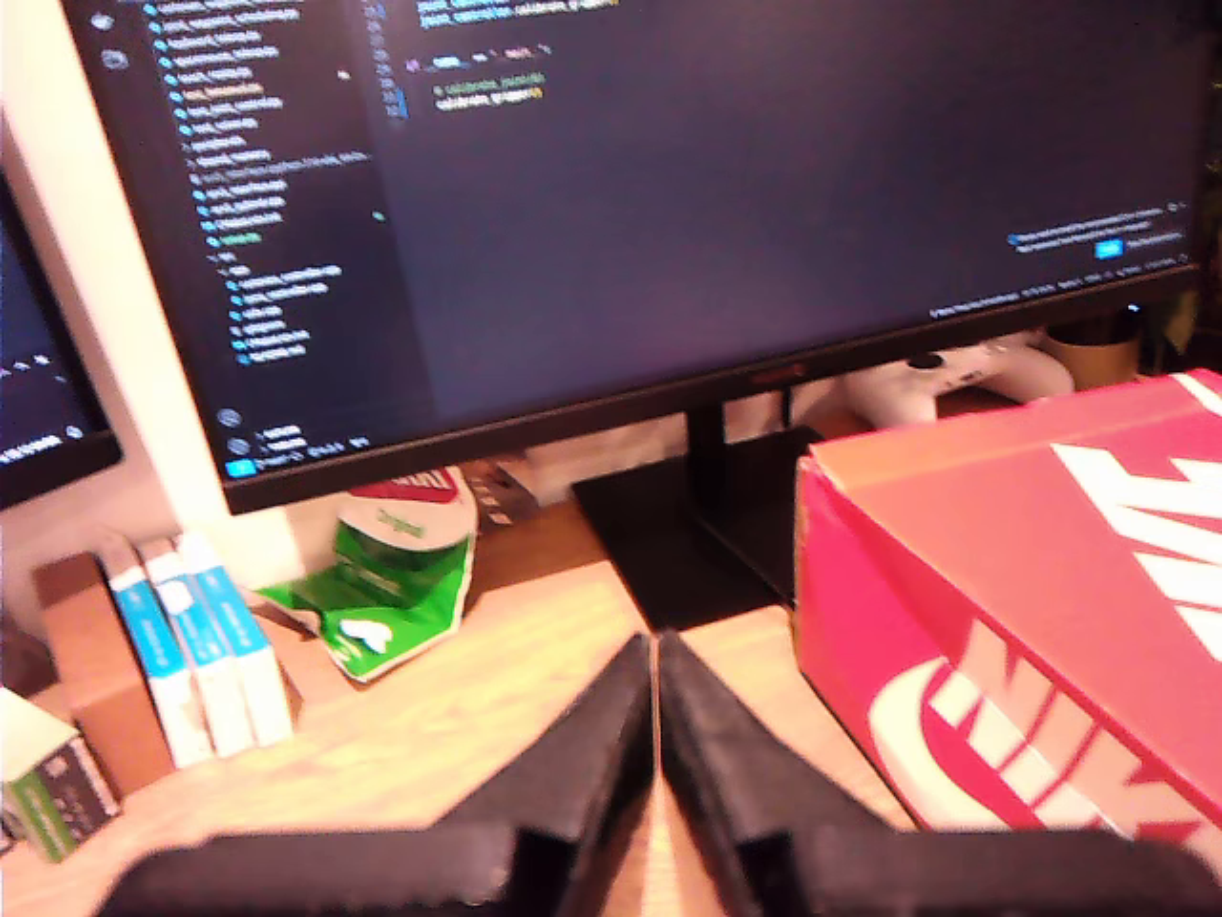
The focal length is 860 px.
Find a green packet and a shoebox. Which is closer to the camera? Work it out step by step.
Green packet: at (392, 562), depth ≈ 52.1 cm
Shoebox: at (1032, 595), depth ≈ 28.3 cm
Depths: 28.3 < 52.1
Closer to the camera: shoebox
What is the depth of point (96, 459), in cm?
42.2
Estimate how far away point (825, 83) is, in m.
0.41
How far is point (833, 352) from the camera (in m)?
0.46
